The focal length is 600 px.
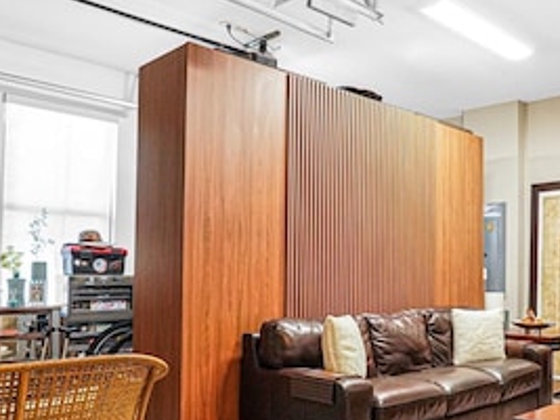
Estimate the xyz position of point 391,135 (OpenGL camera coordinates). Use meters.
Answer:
(0.98, 0.63, -5.09)

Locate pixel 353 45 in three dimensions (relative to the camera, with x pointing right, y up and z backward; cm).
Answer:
(70, 147, -548)

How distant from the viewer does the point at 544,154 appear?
21.2 ft

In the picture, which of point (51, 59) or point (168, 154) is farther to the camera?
point (51, 59)

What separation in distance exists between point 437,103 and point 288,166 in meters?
3.39

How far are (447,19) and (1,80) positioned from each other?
162 inches

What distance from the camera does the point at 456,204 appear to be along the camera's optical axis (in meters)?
5.63

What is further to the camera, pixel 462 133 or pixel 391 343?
pixel 462 133

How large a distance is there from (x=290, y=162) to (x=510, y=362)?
2319mm

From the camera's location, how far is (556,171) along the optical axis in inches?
247

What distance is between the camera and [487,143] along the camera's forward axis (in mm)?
6951

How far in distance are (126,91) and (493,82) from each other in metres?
3.94

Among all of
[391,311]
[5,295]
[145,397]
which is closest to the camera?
[145,397]

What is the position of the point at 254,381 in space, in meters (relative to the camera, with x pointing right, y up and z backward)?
(-0.14, -1.11, -3.89)

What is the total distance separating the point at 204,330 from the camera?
3902 mm

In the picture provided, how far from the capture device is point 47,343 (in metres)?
6.01

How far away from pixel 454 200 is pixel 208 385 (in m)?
3.00

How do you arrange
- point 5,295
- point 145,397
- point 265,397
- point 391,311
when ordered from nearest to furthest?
point 145,397
point 265,397
point 391,311
point 5,295

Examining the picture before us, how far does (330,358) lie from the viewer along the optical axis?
3.88 metres

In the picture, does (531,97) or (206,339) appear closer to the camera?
(206,339)

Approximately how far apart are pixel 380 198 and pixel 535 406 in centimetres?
214

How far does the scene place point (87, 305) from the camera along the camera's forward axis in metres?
6.03

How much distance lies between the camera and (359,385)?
131 inches
